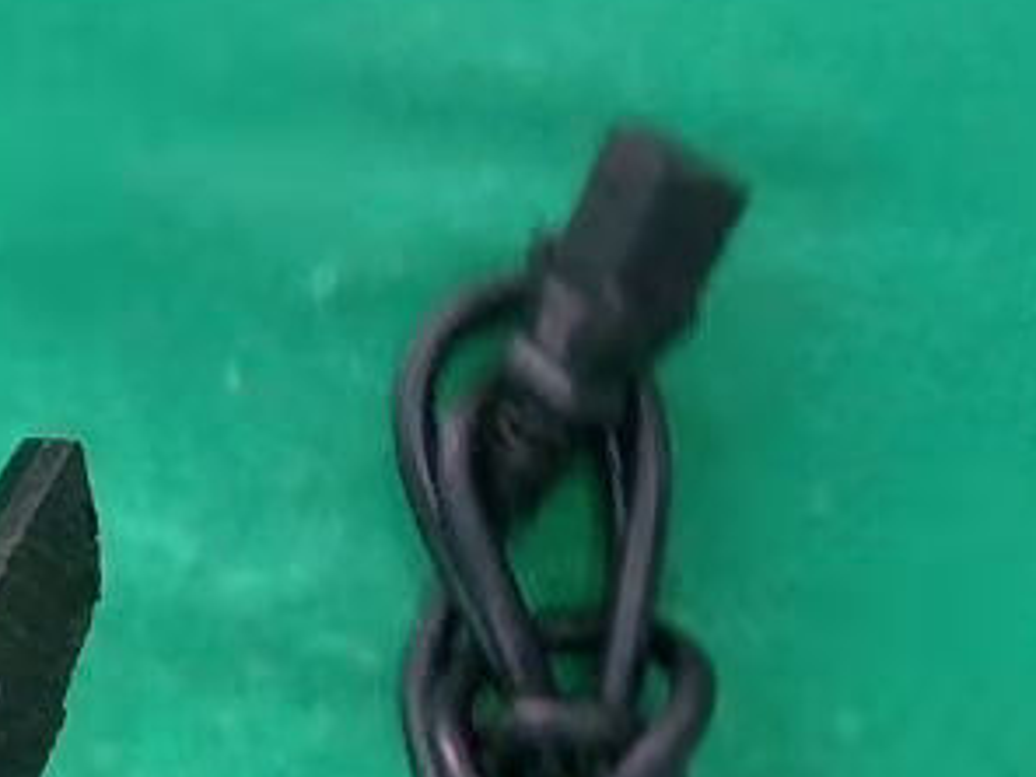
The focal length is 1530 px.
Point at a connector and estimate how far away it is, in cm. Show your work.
Pixel: (624, 271)
Edges: (545, 403), (694, 154)
Span in the image = √((694 - 545)² + (403 - 154)²) = 290 px
True span ≈ 4.1 cm
Depth = focal length · true span / span in the image = 1530 · 4.1 / 290 = 21.6 cm
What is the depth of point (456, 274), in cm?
24.2
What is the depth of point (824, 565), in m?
0.245
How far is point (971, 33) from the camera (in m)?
0.243
